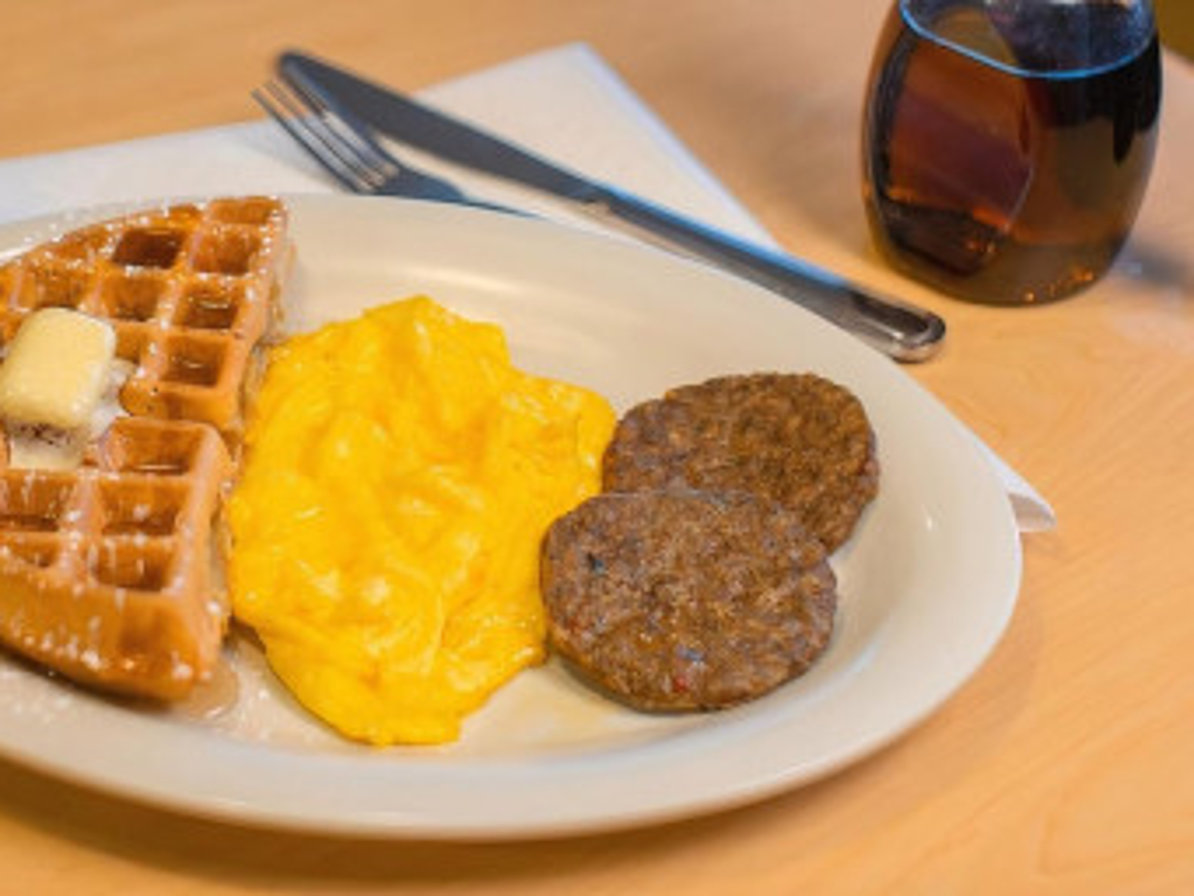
**Question:** Tell me the distance from the camera to the waffle seen at (x=127, y=484).
A: 76.1 cm
B: 34.9 cm
C: 16.0 cm
D: 7.3 cm
**Answer:** A: 76.1 cm

**Question:** How far is the white paper napkin seen at (x=267, y=162) from where the picture was taken?
A: 63.8 cm
B: 139.5 cm
C: 94.3 cm
**Answer:** C: 94.3 cm

**Question:** Could you tell me how far apart the white paper napkin seen at (x=267, y=162) and the breakfast plate seen at (x=544, y=712) really are?
A: 34.7 cm
B: 24.5 cm
**Answer:** B: 24.5 cm

**Question:** Which would the camera see as farther away: the knife seen at (x=621, y=208) or the breakfast plate seen at (x=544, y=712)?
A: the breakfast plate
B: the knife
**Answer:** B: the knife

